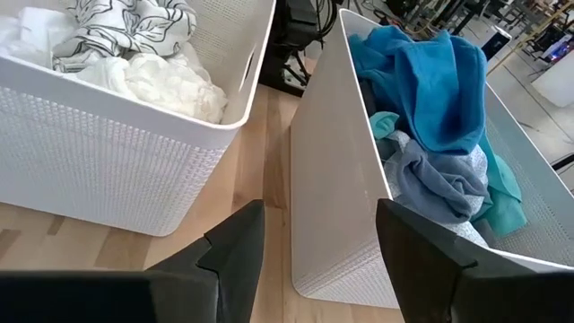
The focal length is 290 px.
Determine the lateral and vertical displacement of the end effector required to align it with the bright blue soft garment at <425, 74> in the tool frame. 150 mm to the right, 33 mm up
What advance is still needed to bring the fingertips level with the fabric at <144, 26>? 218 mm
Determine whether the fabric at <144, 26> is positioned to the right of the gripper in the frame. No
From where this photo was taken, how far away is the bright blue soft garment at <425, 74>? 343 mm
